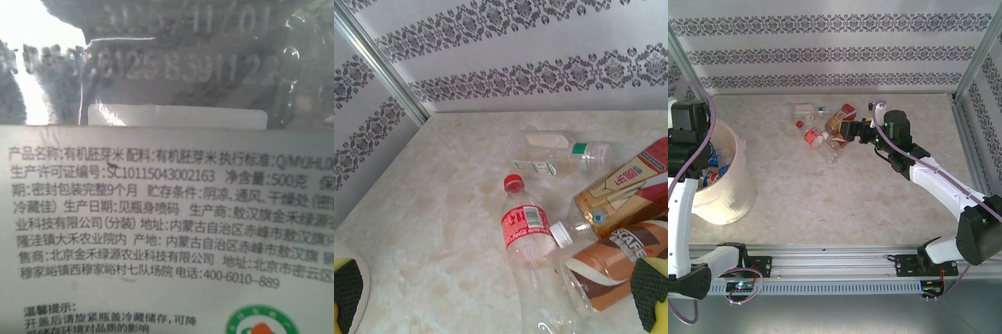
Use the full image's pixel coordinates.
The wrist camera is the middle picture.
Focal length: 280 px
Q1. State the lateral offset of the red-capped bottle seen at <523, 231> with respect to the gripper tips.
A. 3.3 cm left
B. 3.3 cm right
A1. B

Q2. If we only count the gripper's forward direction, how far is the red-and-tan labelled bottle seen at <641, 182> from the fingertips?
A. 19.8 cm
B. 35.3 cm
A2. A

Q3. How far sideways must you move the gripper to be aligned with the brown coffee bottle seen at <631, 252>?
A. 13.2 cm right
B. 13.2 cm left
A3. A

